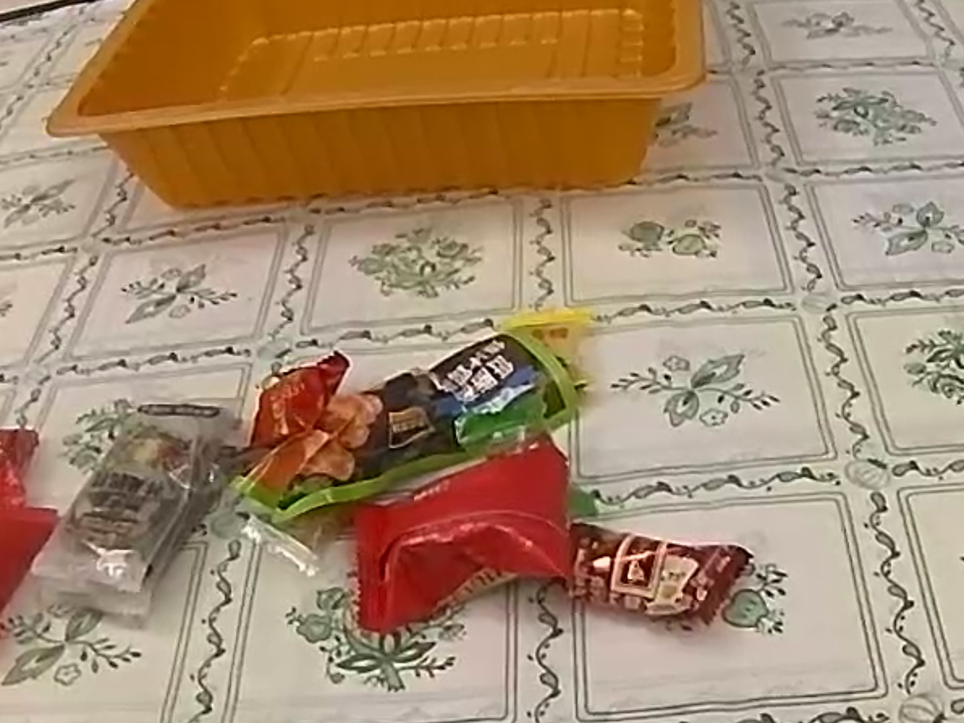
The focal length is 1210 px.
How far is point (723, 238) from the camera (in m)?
0.457
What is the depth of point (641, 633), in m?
0.336
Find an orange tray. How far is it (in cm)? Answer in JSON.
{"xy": [456, 42], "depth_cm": 58.0}
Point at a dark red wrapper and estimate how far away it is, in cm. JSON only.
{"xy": [484, 524], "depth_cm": 32.8}
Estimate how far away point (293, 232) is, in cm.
48.8
